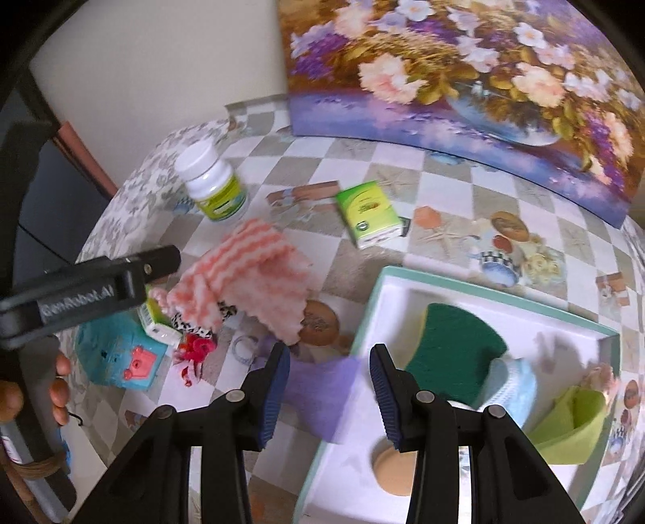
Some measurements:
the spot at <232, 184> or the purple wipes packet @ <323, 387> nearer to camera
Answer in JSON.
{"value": "purple wipes packet @ <323, 387>"}

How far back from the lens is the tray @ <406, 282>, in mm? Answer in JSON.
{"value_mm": 202}

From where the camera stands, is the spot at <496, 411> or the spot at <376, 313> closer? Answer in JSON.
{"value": "spot at <496, 411>"}

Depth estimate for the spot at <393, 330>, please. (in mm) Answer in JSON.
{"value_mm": 200}

